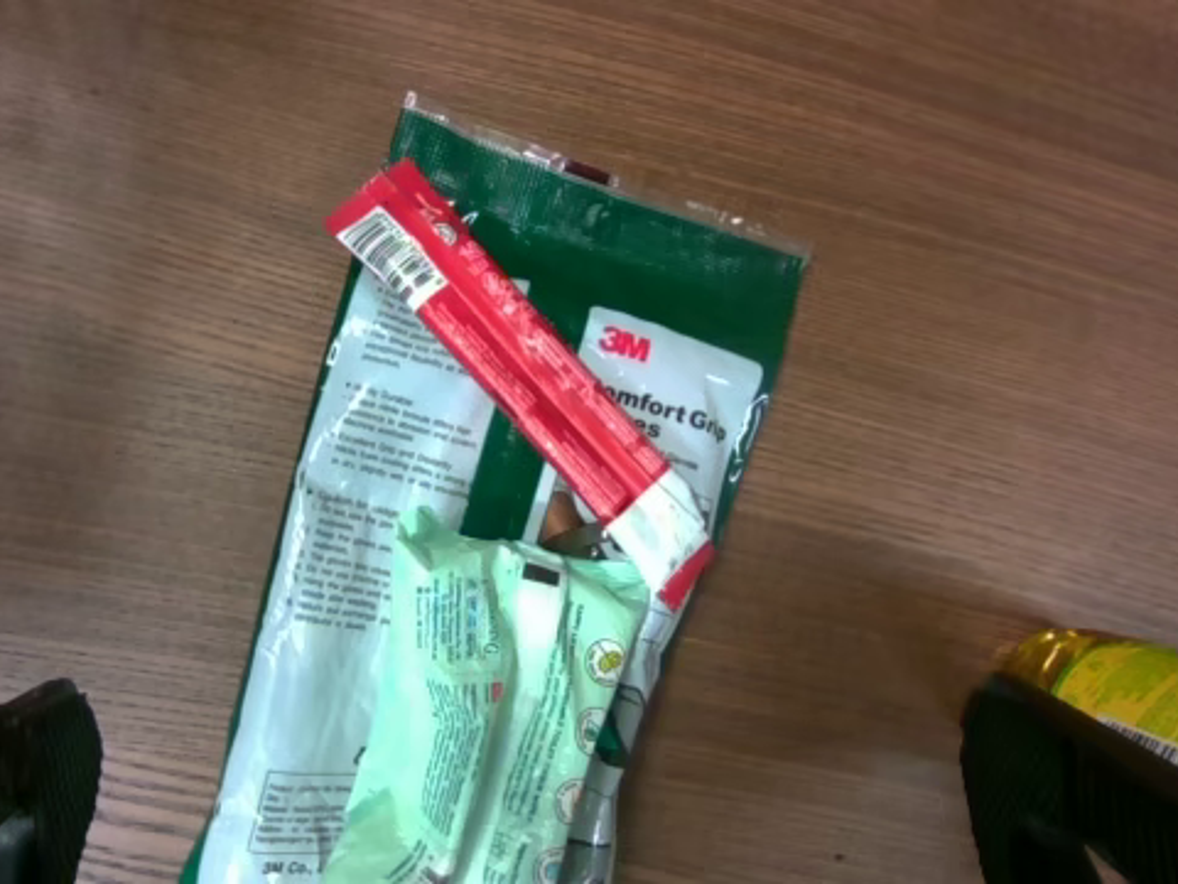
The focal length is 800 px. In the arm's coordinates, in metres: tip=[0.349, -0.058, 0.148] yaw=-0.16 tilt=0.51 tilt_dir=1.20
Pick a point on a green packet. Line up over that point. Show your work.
Green packet: at (499, 566)
Spot straight below the gripper: (493, 585)
Error right in the image ≈ 0.002 m
Error up in the image ≈ 0.004 m
Image right, in the arm's axes = (cos(yaw), sin(yaw)) = (cos(-0.16), sin(-0.16)) = (0.987, -0.159)
Image up, in the arm's axes = (-sin(yaw), cos(yaw)) = (0.159, 0.987)
Move = error right × image right + error up × image up = 0.002 × (0.987, -0.159) + 0.004 × (0.159, 0.987) = (0.003, 0.004) m
New position = tip + move = (0.349, -0.058) + (0.003, 0.004) = (0.352, -0.054) m
Length of the move = √(0.003² + 0.004²) = 0.005 m
Lined up already (within 0.02 m)? 0.005 < 0.02, so yes
